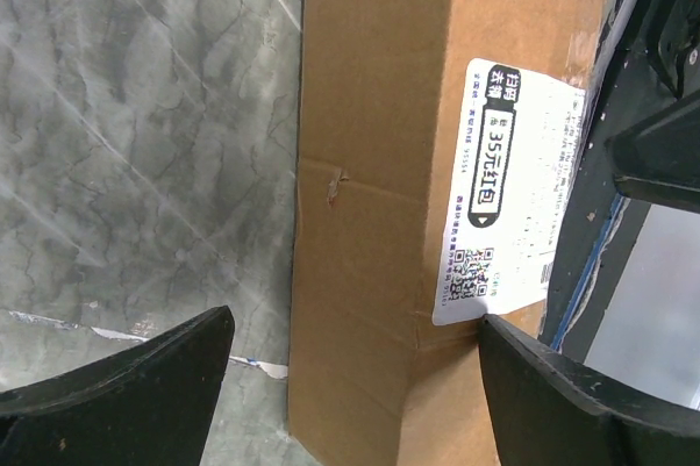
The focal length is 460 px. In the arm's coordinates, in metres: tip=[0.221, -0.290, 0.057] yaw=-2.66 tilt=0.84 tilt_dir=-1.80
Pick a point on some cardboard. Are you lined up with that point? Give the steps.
Cardboard: pixel (388, 410)
Spot straight below the gripper: (352, 321)
Gap right in the image ≈ 0.001 m
Gap up in the image ≈ -0.023 m
Image right, in the arm's axes = (cos(yaw), sin(yaw)) = (cos(-2.66), sin(-2.66)) = (-0.886, -0.463)
Image up, in the arm's axes = (-sin(yaw), cos(yaw)) = (0.463, -0.886)
Move = gap right × image right + gap up × image up = 0.001 × (-0.886, -0.463) + (-0.023) × (0.463, -0.886) = (-0.012, 0.020) m
Target = tip + move = (0.221, -0.290) + (-0.012, 0.020) = (0.209, -0.270) m
Length of the move = √((-0.012)² + 0.020²) = 0.023 m
Lined up (within 0.02 m)? 0.023 ≥ 0.02, so no
